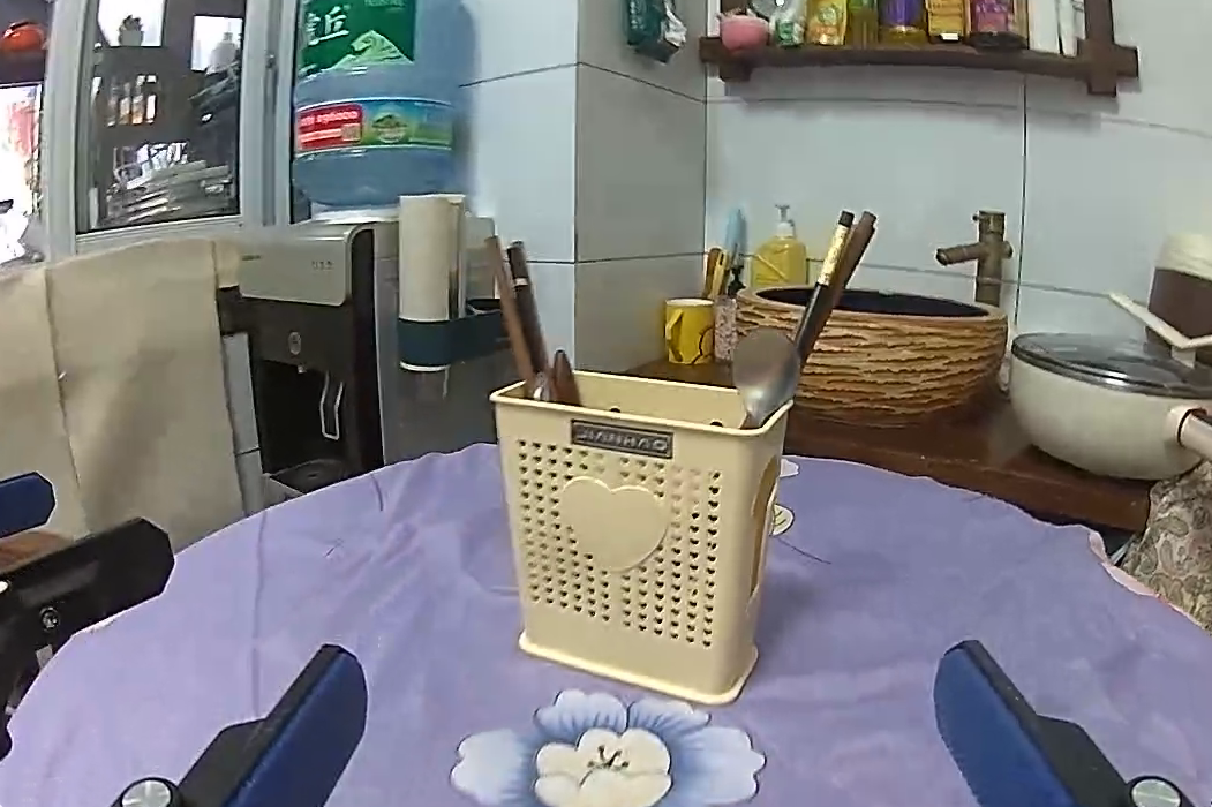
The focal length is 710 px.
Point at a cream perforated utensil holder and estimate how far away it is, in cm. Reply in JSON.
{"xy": [638, 497], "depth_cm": 33.9}
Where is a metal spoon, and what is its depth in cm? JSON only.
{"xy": [766, 368], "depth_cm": 35.2}
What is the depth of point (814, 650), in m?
0.403
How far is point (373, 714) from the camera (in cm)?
33.8
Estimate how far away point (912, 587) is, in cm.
46.5
